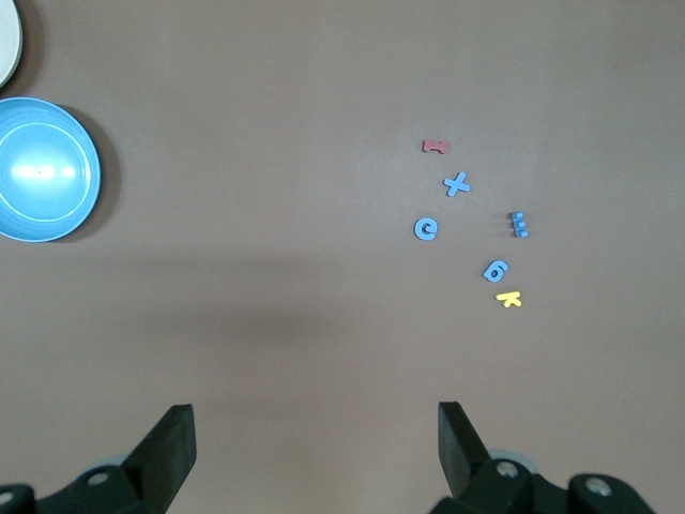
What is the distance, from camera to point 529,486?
98mm

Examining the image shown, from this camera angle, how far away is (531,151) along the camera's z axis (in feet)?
1.91

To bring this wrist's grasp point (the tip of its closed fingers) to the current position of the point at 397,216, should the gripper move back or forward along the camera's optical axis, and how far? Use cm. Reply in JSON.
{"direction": "forward", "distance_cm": 43.1}

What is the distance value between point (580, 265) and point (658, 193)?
146 millimetres

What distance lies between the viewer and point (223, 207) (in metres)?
0.60

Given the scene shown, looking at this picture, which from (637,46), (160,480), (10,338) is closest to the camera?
(160,480)

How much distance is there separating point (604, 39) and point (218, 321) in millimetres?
672

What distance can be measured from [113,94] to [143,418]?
48.3 centimetres

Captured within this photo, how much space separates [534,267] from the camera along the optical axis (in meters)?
0.60

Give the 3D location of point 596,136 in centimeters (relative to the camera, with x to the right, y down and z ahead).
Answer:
(35.3, -17.2, 57.6)

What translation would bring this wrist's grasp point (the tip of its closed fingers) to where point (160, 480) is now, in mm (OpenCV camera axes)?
(-44, 6, -43)

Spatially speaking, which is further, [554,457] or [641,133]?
[554,457]

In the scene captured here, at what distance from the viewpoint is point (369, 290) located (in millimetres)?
607

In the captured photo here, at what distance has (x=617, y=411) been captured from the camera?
62.3 cm

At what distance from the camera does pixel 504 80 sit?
1.868ft

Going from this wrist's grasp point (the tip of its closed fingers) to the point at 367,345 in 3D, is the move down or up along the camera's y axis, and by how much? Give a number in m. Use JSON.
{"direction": "down", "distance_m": 0.069}

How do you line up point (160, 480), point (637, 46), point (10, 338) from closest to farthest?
point (160, 480) < point (637, 46) < point (10, 338)

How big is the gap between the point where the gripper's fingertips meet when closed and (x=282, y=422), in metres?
0.52

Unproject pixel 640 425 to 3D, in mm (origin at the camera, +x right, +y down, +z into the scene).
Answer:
(450, 254, 624)

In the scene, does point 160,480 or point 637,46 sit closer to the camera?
point 160,480

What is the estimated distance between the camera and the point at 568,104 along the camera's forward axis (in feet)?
1.88

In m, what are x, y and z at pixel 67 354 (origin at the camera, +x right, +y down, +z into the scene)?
(-0.424, 0.147, 0.628)

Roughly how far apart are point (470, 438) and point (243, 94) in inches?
22.24

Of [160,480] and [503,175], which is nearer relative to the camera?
[160,480]

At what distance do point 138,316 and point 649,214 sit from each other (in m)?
0.76

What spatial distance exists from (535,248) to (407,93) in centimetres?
28.8

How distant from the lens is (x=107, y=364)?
62.9 centimetres
